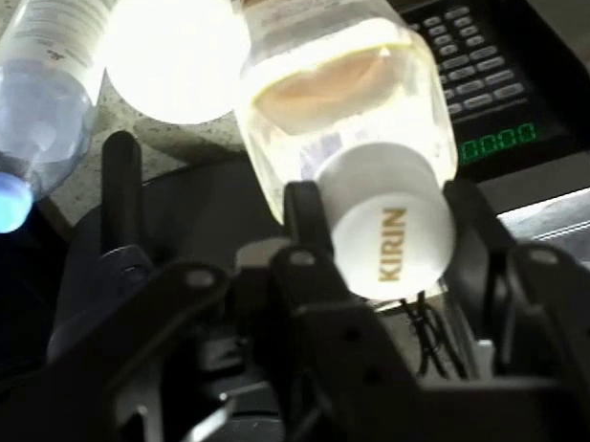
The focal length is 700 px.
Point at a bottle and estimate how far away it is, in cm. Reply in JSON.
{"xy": [342, 105], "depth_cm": 19.2}
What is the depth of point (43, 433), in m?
0.085
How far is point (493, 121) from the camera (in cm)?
41.5
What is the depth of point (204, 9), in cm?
36.9
